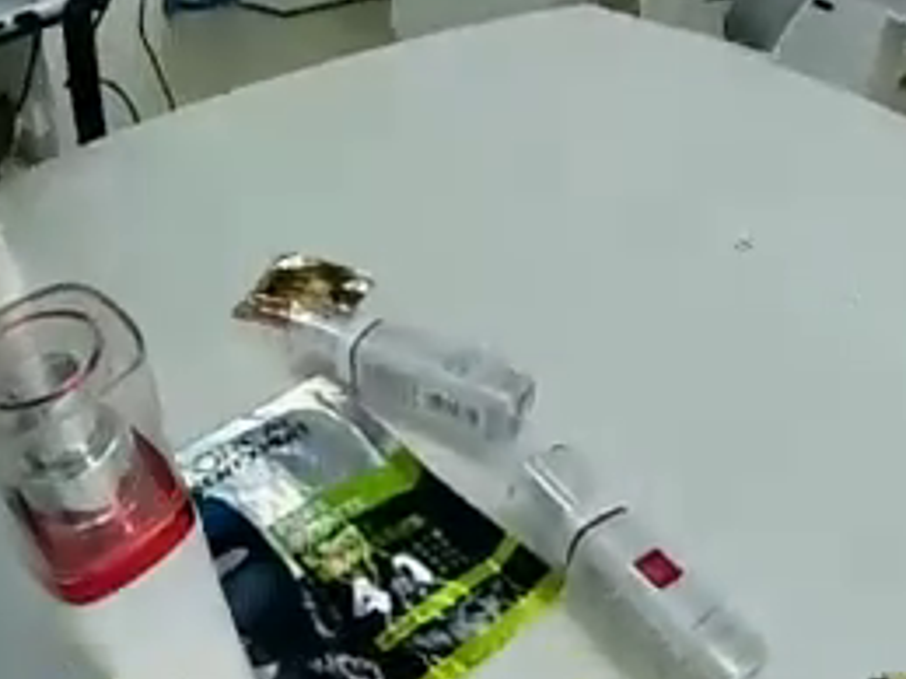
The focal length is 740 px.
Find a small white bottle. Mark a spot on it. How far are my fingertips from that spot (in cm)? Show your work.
Where the fingertips would meet: at (563, 663), depth: about 12.8 cm
Small white bottle: at (453, 390), depth: about 32.4 cm
Forward = object depth - fingertip depth = 32.4 - 12.8 = 19.6 cm
Right of the fingertips: about -3.3 cm
Down from the fingertips: about -4.3 cm
Distance = sqrt(forward^2 + right^2 + down^2) = sqrt(19.6^2 + (-3.3)^2 + (-4.3)^2) = 20.3 cm
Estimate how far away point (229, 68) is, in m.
2.72
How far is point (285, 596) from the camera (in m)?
0.26
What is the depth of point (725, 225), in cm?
52.3
